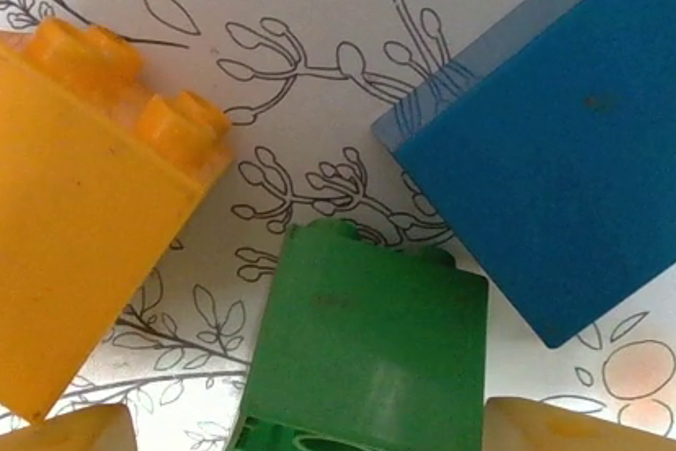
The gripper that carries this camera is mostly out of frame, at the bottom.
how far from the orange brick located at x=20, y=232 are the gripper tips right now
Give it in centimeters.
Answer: 5.0 cm
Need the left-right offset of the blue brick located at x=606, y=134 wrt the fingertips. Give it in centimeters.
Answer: right by 3.3 cm
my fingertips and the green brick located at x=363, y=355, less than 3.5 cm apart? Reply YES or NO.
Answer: YES
